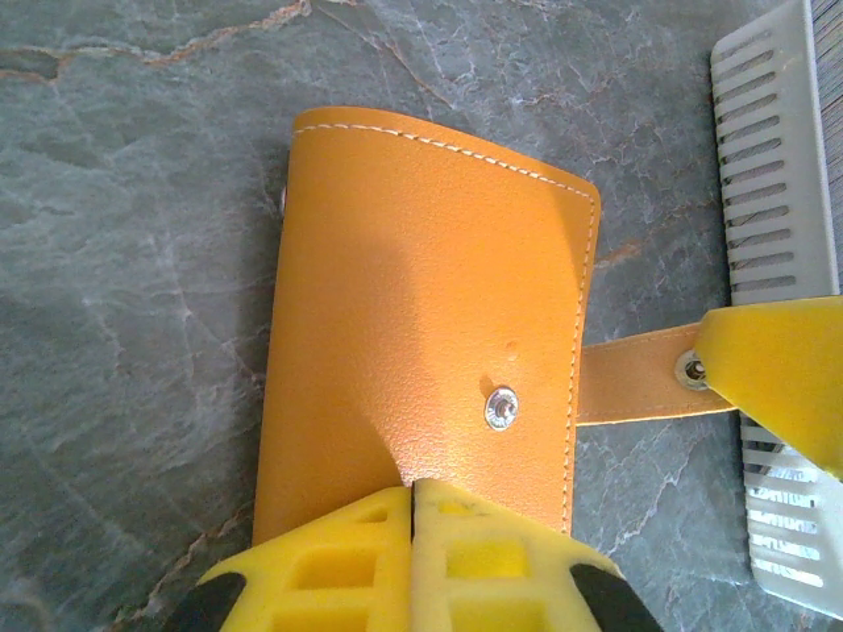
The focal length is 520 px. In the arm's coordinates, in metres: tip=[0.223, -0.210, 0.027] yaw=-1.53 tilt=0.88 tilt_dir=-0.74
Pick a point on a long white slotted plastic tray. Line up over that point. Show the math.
Long white slotted plastic tray: at (780, 237)
Where the gripper would land: (363, 493)
Offset right in the image ≈ 0.183 m
Offset up in the image ≈ 0.080 m
Image right, in the arm's axes = (cos(yaw), sin(yaw)) = (cos(-1.53), sin(-1.53)) = (0.041, -0.999)
Image up, in the arm's axes = (-sin(yaw), cos(yaw)) = (0.999, 0.041)
Move = offset right * image right + offset up * image up = 0.183 * (0.041, -0.999) + 0.080 * (0.999, 0.041) = (0.087, -0.180) m
Target = tip + move = (0.223, -0.210) + (0.087, -0.180) = (0.310, -0.390) m
Length of the move = sqrt(0.087^2 + (-0.180)^2) = 0.200 m
Lined up before the move (within 0.02 m)? 0.200 >= 0.02, so no
